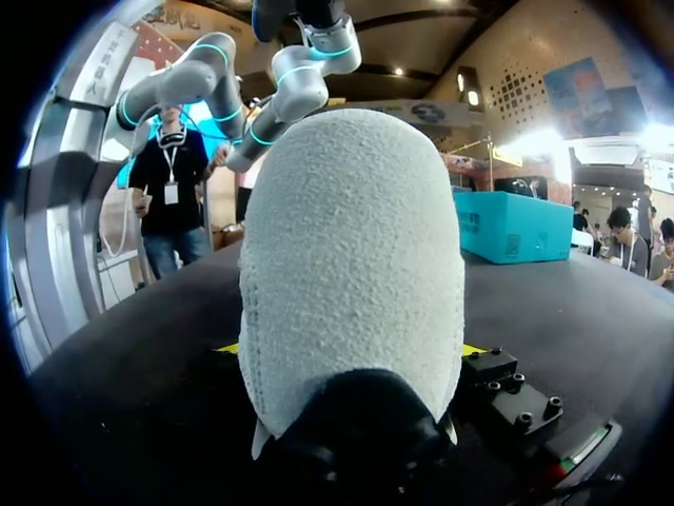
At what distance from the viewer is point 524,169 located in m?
4.055

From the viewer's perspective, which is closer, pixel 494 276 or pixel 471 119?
pixel 494 276

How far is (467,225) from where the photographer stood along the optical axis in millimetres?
473

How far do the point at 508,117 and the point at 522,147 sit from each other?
0.874 m

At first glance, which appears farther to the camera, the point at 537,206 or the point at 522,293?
the point at 537,206

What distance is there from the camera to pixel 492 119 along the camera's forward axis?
4.162m

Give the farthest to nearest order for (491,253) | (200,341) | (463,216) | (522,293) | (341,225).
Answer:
(463,216) > (491,253) > (522,293) > (200,341) > (341,225)

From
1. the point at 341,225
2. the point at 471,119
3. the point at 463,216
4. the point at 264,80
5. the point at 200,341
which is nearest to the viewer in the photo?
the point at 341,225

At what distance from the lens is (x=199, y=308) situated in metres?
0.215

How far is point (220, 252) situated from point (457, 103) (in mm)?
6774

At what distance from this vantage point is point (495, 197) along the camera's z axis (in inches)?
14.08

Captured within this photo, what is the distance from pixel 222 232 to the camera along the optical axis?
1700mm

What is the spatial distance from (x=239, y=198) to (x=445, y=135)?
228.17 inches

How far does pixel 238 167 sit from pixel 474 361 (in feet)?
2.546

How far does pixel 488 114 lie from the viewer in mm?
4192

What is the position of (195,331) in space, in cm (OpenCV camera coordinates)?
(-15.2, 7.0, 16.7)

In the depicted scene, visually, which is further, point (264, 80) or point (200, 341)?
point (264, 80)

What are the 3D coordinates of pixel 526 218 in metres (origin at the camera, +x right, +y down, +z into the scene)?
(0.347, -0.081, 0.337)

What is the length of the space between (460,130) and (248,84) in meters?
5.565

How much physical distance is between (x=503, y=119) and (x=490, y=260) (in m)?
6.266

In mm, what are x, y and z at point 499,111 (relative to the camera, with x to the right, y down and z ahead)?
(3904, -3916, 3894)

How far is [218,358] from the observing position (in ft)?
0.235

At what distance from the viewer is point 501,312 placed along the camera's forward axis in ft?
0.649
